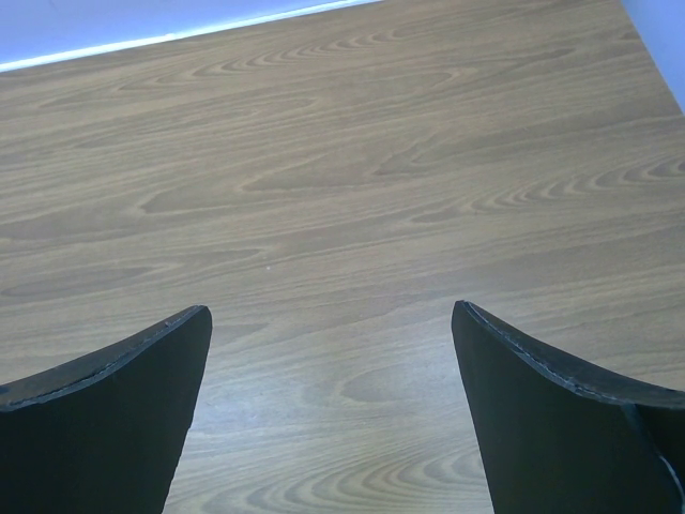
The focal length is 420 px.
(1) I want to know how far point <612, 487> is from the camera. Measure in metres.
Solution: 0.063 metres, roughly.
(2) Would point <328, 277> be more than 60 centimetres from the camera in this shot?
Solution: No
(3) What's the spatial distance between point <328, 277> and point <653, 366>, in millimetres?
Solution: It comes to 272 millimetres.
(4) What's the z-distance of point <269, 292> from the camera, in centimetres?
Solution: 38.2 centimetres, roughly.
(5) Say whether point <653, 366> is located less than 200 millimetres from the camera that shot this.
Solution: No
